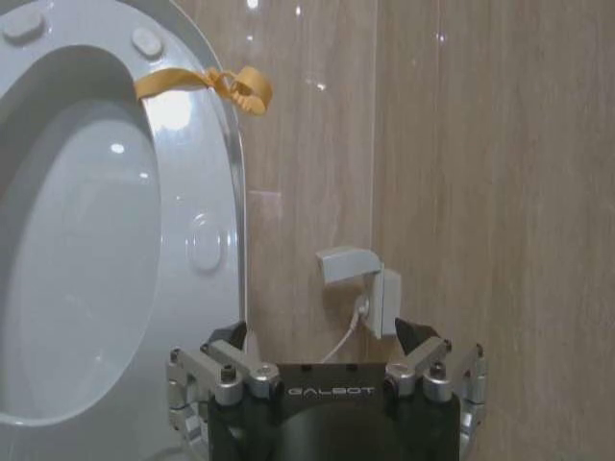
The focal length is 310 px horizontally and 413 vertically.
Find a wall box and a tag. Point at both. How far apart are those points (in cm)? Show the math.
Wall box: pixel (370, 287), depth ≈ 55.9 cm
Tag: pixel (215, 85), depth ≈ 32.7 cm
Offset in the image plane ≈ 27.9 cm
Depth offset = 55.9 − 32.7 = 23.2 cm
Total distance = √(offset in the image plane² + depth offset²) = √(27.9² + 23.2²) = 36.3 cm
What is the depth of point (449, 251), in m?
0.466
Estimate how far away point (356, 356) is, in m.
0.646
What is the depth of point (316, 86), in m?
0.713
